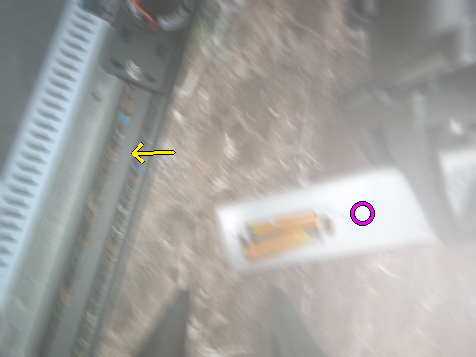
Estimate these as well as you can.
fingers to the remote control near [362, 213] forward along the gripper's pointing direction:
42 mm
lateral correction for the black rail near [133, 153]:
left: 107 mm
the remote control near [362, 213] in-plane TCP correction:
right: 86 mm / up: 16 mm
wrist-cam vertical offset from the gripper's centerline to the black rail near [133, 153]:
up: 13 mm
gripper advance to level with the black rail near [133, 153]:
162 mm
